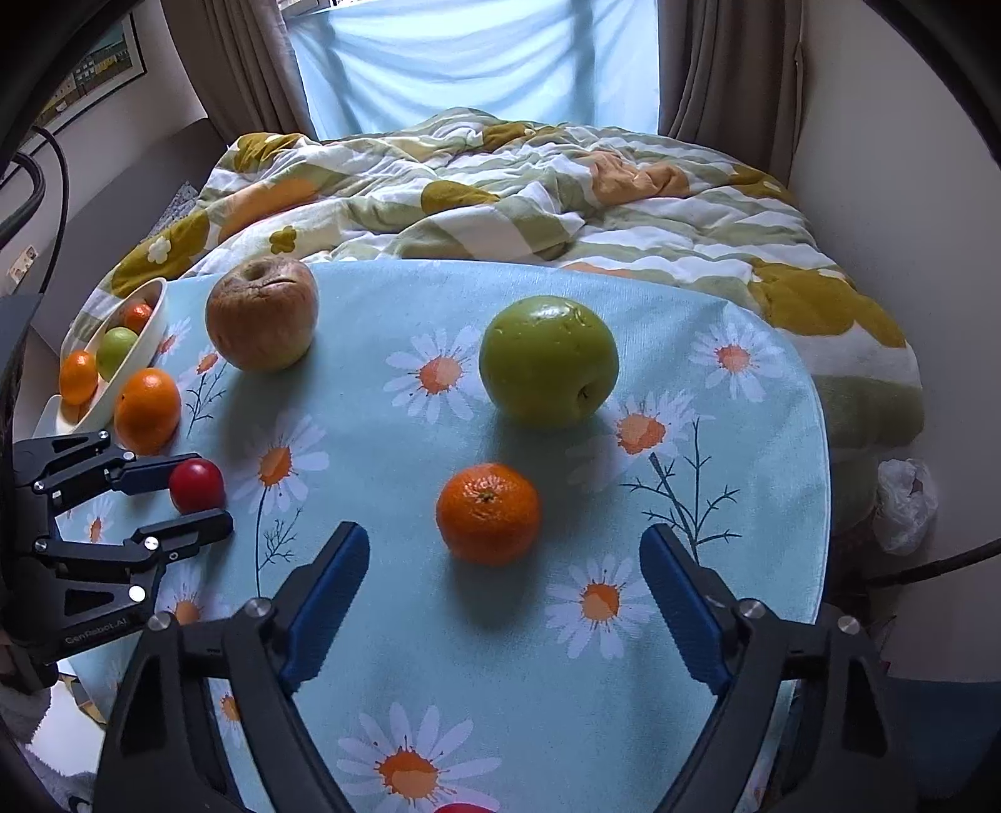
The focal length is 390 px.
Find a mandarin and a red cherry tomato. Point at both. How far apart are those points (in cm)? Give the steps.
Mandarin: at (488, 518), depth ~ 11.9 cm
Red cherry tomato: at (196, 486), depth ~ 14.5 cm
Difference in the image plane ~ 14.8 cm
Depth difference = 14.5 - 11.9 = 2.6 cm
Straight-line distance = sqrt(difference in the image plane**2 + depth difference**2) = sqrt(14.8**2 + 2.6**2) = 15.0 cm
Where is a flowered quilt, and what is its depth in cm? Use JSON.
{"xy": [356, 201], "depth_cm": 61.1}
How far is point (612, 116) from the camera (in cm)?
97.4
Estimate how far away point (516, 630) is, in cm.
12.6
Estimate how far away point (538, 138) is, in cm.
75.2
